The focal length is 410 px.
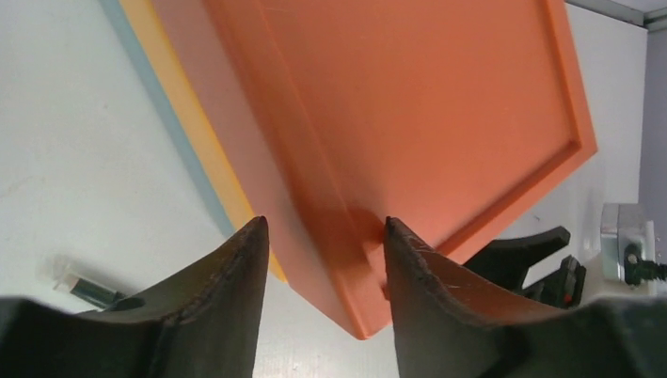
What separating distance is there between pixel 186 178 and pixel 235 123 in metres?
0.197

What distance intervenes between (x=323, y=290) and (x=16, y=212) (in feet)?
0.795

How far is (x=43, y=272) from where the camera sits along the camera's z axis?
280 mm

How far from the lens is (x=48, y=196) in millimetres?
278

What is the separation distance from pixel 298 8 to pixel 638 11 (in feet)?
2.435

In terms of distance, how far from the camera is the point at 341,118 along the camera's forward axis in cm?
13.8

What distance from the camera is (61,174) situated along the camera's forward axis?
280mm

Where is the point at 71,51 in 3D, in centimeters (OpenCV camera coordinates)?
(-18.4, -9.7, 27.6)

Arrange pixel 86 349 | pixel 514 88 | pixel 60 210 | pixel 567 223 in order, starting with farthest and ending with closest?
pixel 567 223 > pixel 60 210 > pixel 514 88 > pixel 86 349

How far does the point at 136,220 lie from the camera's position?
1.004ft

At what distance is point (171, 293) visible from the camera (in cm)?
8.0

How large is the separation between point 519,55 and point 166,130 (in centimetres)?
25.1

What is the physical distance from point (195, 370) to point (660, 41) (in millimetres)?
863

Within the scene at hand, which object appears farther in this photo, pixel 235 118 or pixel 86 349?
pixel 235 118

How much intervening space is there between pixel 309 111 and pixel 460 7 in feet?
0.265

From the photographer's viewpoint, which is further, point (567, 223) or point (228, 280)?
point (567, 223)

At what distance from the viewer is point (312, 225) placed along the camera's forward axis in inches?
5.30

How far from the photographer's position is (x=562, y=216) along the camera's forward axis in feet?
1.851

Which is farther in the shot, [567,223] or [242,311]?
[567,223]

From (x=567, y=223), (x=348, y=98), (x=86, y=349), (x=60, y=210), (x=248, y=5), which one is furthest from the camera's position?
(x=567, y=223)

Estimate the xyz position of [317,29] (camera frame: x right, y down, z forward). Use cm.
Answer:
(-0.5, -5.2, 13.0)

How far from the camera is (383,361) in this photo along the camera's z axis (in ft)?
1.418

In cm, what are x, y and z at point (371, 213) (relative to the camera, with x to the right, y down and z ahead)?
(1.4, 0.9, 14.7)
